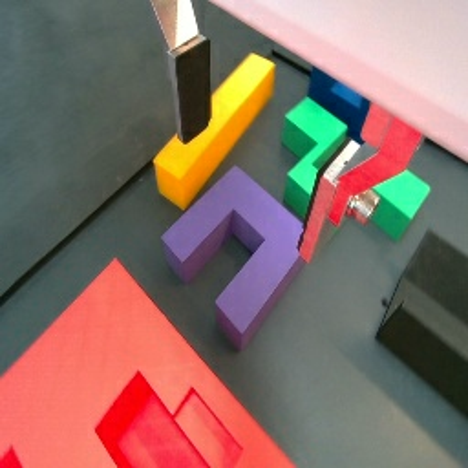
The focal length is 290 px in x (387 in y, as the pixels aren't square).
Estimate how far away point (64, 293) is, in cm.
26.6
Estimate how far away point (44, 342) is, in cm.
18.9
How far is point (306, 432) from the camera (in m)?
0.216
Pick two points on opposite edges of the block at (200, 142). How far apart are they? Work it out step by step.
True size ≈ 19.8 cm
Edges: (161, 194), (264, 59)
Size in the image = √((264 − 161)² + (194 − 59)²) = 170 px
